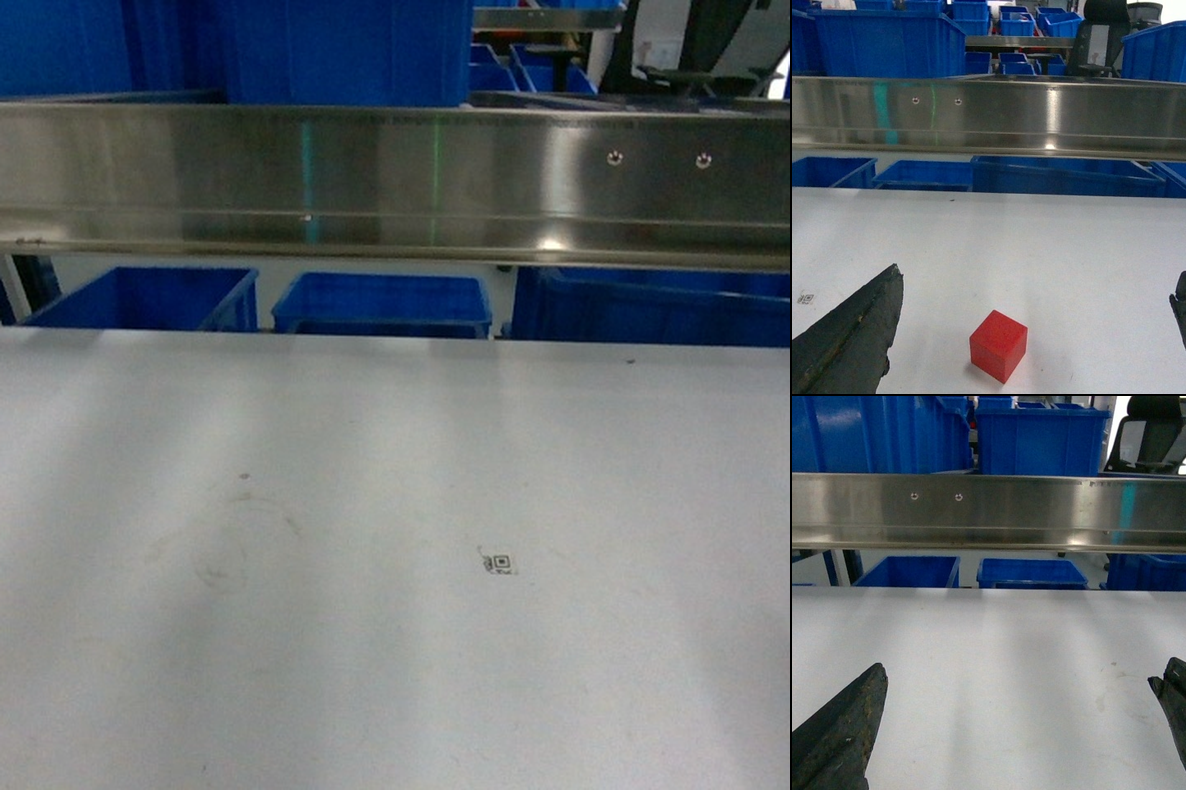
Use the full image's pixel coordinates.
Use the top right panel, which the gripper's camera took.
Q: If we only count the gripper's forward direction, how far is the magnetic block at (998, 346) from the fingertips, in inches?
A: 3.4 in
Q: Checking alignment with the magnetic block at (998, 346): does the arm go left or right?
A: Left
